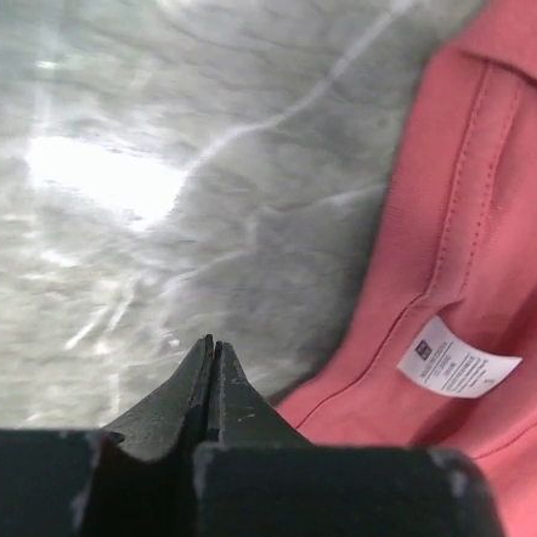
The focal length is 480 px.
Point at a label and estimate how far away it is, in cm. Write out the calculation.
Location: (456, 359)
Opposite edges: (414, 343), (496, 384)
Span in pixels = sqrt((496 - 414)^2 + (384 - 343)^2) = 92 px
Real span ≈ 3.0 cm
Depth = focal length * real span / span in pixels = 480 * 3.0 / 92 = 15.7 cm
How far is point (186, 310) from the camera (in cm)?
16.5
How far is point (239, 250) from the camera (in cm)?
15.3
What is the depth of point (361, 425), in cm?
18.4
